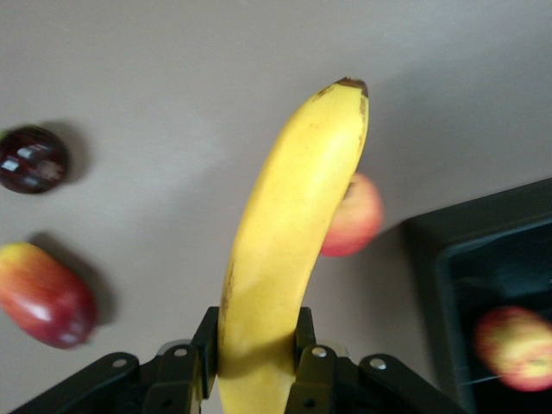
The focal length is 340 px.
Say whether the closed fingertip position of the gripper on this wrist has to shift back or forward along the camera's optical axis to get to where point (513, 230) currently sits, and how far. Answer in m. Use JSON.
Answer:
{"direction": "forward", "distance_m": 0.080}

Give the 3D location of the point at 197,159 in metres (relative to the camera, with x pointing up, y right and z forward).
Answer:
(0.050, -0.079, 0.328)

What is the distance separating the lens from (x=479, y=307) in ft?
1.216

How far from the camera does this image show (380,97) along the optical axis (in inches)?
12.40

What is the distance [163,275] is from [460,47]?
1.210 feet

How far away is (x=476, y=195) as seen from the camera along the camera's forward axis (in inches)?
13.42

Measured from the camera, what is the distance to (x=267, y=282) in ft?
0.426

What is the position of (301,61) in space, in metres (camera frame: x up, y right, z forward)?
(0.137, 0.021, 0.306)

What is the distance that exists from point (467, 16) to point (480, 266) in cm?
24.8

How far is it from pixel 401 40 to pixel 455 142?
0.110m

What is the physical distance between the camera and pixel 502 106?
0.318 m

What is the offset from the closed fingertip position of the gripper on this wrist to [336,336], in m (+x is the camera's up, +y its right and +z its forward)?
(-0.082, 0.077, 0.216)

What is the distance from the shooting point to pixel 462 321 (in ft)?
1.230

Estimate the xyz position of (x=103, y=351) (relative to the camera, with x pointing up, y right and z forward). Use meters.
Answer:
(-0.163, -0.203, 0.383)

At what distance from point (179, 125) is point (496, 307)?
39.1cm

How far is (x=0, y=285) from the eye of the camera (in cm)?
30.4

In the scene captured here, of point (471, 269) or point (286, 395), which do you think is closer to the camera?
point (286, 395)

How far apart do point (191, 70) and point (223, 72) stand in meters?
0.030

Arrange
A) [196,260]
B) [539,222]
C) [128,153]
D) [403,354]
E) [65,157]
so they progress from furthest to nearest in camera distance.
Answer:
[403,354] > [196,260] > [128,153] > [65,157] > [539,222]

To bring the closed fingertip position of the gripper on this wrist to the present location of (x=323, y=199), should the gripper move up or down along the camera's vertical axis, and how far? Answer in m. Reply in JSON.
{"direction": "up", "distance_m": 0.066}

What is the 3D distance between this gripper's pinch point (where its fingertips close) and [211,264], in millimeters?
202

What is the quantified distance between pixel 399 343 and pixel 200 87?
0.350 metres

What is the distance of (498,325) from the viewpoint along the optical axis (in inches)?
12.96

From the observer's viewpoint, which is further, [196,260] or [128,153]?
[196,260]

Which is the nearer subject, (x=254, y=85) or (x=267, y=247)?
(x=267, y=247)

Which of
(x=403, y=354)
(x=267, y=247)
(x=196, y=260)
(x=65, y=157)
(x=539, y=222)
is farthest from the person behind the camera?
(x=403, y=354)

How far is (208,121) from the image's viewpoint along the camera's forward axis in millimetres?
319
